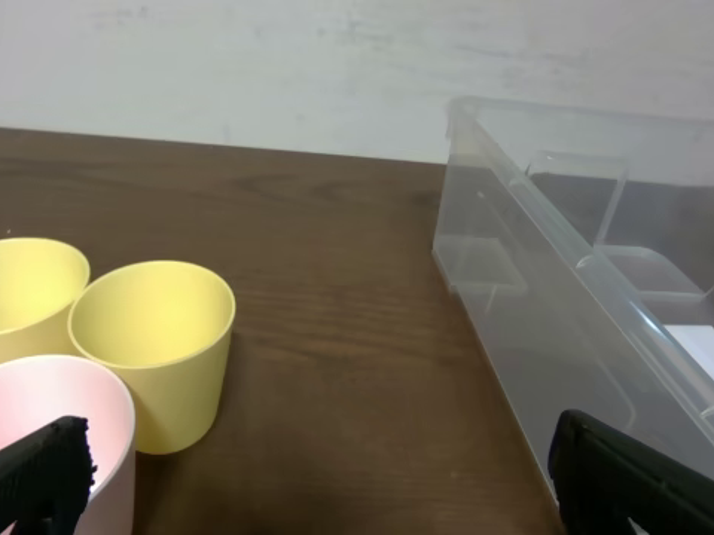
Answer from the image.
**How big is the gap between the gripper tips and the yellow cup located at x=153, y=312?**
approx. 0.200 m

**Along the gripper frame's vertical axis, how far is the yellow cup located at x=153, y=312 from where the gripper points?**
down 0.071 m

